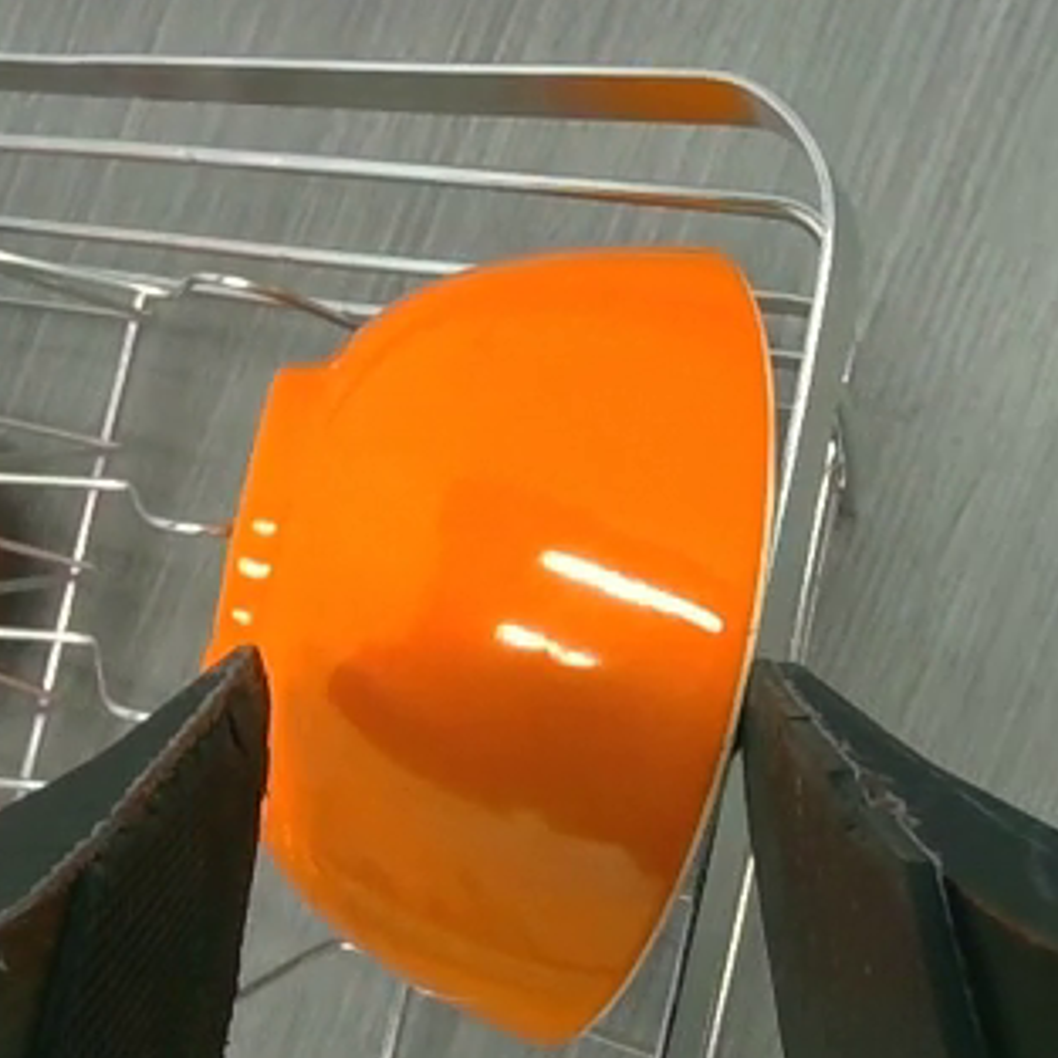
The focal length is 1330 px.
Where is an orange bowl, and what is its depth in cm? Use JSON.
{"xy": [515, 670], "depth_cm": 14.5}
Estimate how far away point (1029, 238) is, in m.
0.254
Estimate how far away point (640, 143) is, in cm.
29.3
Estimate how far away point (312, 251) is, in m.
0.315
